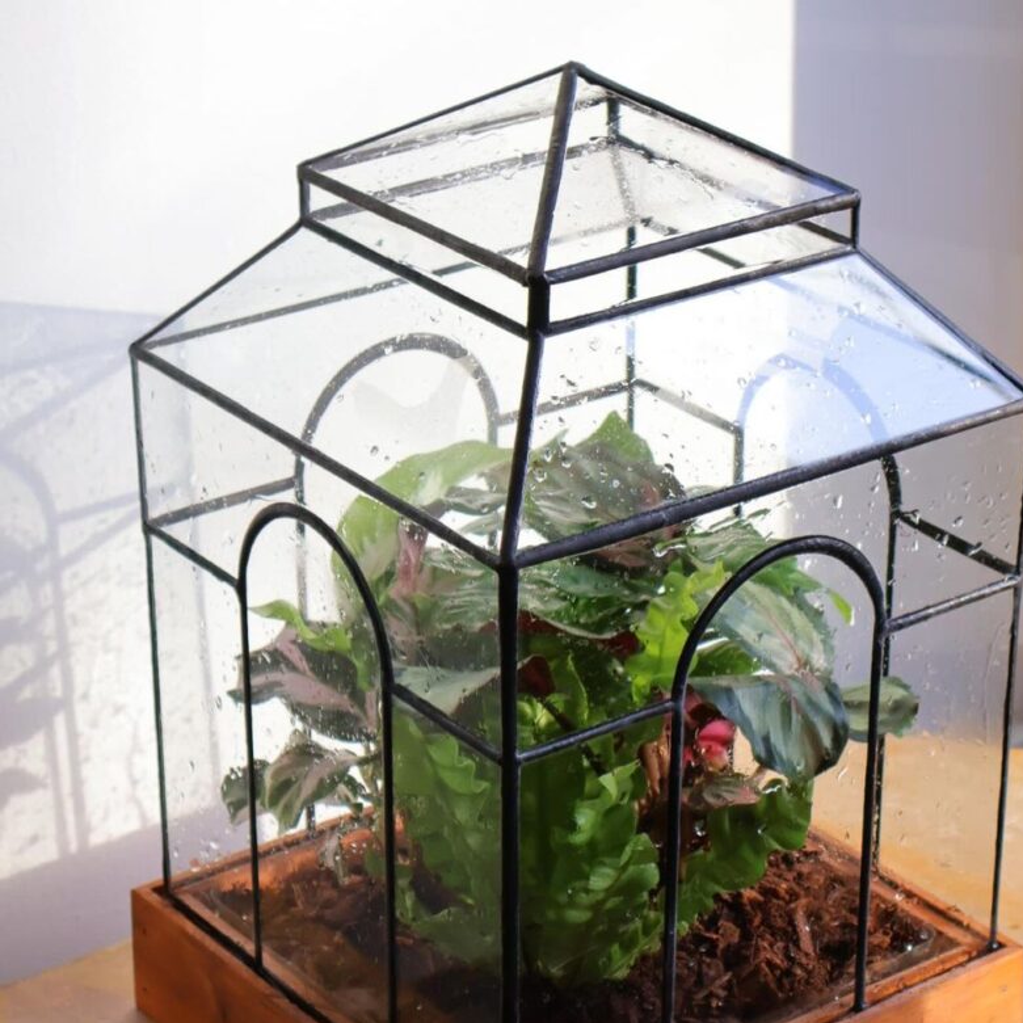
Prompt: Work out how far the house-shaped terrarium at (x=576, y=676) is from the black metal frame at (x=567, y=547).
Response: Just about 7.5 centimeters.

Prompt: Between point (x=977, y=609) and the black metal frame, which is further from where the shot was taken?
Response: Point (x=977, y=609) is the more distant one.

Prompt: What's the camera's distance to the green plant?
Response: The green plant sits about 104.0 centimeters away.

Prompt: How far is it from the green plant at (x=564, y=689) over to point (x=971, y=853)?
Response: Roughly 20.8 centimeters.

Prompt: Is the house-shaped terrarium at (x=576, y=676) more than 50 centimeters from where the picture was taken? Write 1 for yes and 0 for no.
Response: 1

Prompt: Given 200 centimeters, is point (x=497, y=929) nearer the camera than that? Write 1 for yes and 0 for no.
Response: 1

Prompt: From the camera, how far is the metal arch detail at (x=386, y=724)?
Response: Depth: 104.4 centimeters.

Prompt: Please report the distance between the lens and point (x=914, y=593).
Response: Estimated at 110.9 centimeters.

